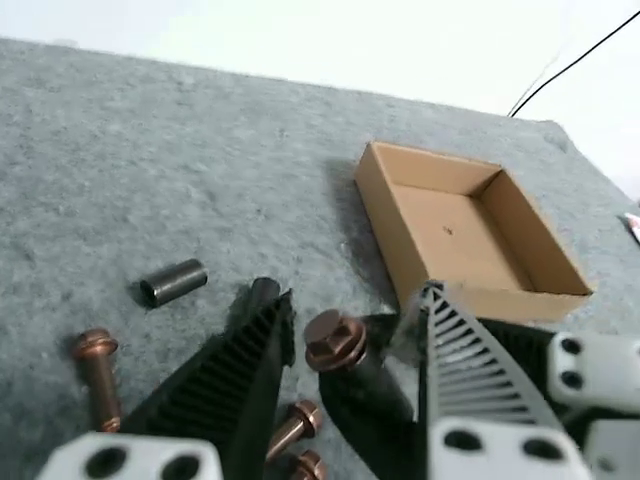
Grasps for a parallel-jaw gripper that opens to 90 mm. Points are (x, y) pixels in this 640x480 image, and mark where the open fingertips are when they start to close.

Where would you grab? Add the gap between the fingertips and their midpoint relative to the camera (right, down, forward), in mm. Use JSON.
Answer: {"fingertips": [[157, 264], [193, 312]], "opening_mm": 39, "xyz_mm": [-83, 27, 260]}

